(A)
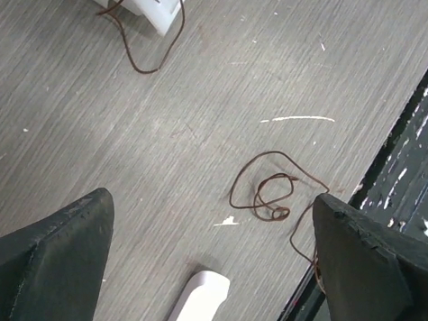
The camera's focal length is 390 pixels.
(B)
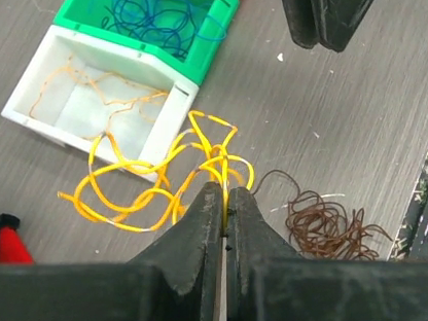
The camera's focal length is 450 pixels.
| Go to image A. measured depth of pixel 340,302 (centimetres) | 11.4 |
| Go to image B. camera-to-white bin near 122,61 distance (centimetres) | 50.2 |
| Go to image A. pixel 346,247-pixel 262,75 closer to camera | pixel 346,247 |
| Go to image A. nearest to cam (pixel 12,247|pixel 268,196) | pixel 12,247 |
